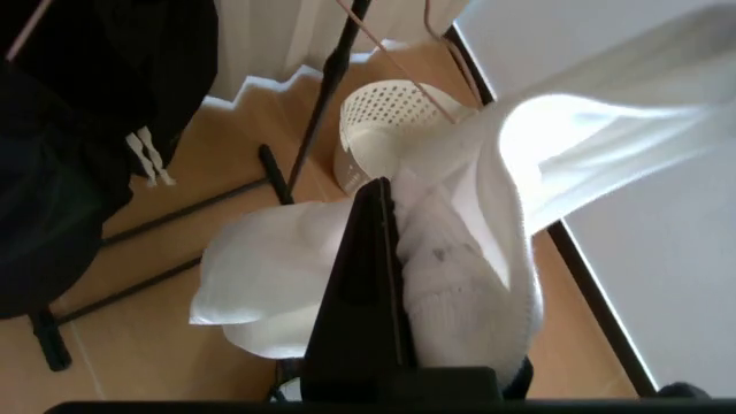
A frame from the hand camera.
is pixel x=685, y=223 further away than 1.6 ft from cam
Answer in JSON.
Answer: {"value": true}
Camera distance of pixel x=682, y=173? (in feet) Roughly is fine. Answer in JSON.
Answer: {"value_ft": 4}
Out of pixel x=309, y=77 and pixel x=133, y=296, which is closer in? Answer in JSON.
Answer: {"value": "pixel x=133, y=296"}
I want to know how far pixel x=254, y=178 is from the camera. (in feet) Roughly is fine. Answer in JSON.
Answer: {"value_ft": 4}
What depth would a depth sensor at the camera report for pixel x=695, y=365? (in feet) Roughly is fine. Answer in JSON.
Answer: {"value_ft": 4}
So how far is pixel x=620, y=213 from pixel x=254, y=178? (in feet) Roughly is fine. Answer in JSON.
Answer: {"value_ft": 4}
